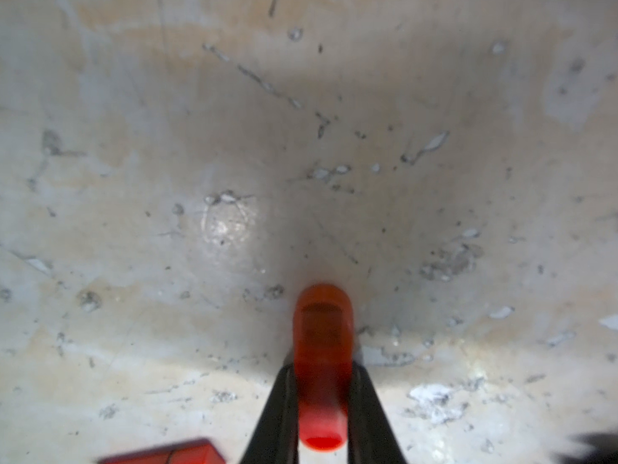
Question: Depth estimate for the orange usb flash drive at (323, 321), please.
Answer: Around 7.6 cm.

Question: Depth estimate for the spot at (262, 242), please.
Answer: Around 7.4 cm.

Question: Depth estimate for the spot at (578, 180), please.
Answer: Around 6.5 cm.

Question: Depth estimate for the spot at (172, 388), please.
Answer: Around 9.9 cm.

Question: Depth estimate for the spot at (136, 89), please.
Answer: Around 5.9 cm.

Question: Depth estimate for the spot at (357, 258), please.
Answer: Around 7.5 cm.

